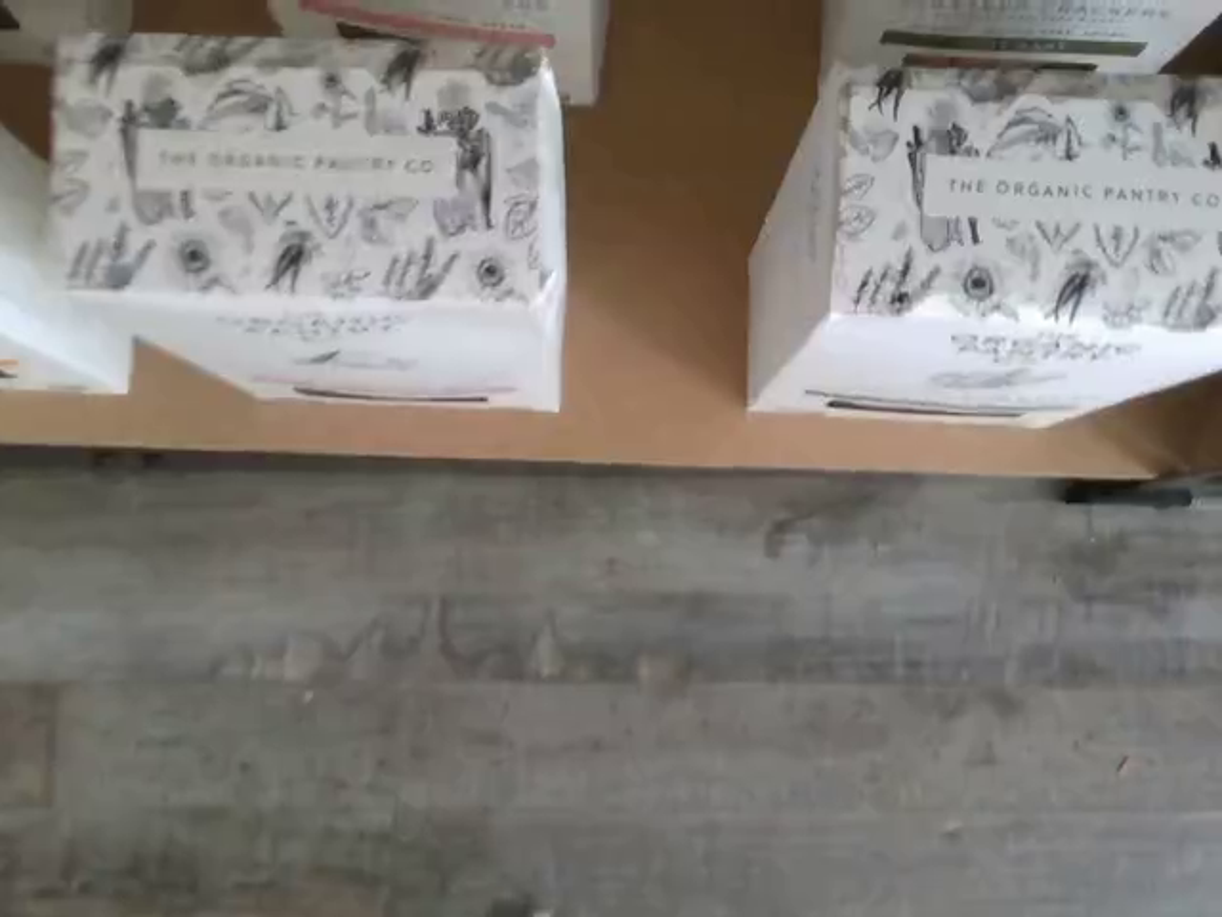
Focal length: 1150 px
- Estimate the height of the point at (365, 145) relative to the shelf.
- Its height is 18.6 centimeters.
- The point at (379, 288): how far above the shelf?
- Its height is 18.3 centimeters.
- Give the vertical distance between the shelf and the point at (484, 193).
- It's 18.6 centimeters up.
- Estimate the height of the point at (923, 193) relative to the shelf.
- Its height is 18.7 centimeters.
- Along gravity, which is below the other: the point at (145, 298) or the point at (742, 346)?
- The point at (742, 346) is lower.
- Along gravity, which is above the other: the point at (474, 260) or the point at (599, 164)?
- The point at (474, 260) is higher.
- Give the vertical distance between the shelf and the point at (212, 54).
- Its height is 18.3 centimeters.
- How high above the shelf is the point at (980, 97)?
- Its height is 18.7 centimeters.
